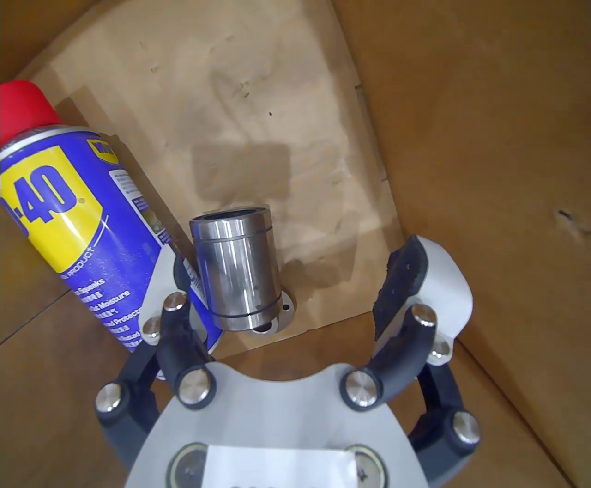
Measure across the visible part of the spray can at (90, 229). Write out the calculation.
Physical size ≈ 5.9 cm
Endpoints: (48, 262), (139, 192)
Size in the image = √((139 - 48)² + (262 - 192)²) = 115 px
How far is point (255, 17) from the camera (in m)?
0.115
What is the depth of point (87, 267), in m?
0.109
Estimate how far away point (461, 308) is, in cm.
7.3
